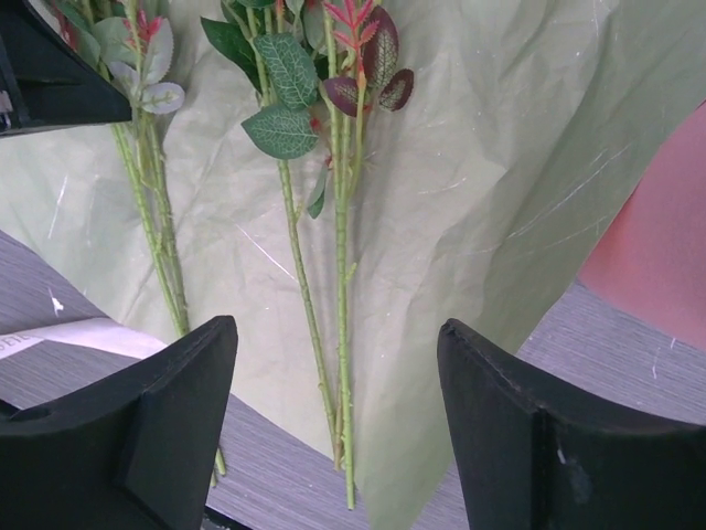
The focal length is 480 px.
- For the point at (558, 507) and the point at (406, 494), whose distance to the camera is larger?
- It's the point at (406, 494).
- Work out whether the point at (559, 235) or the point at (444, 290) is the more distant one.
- My answer is the point at (444, 290).
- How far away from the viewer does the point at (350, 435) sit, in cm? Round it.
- I'd say 33 cm.
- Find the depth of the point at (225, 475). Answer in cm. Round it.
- It's 36 cm away.
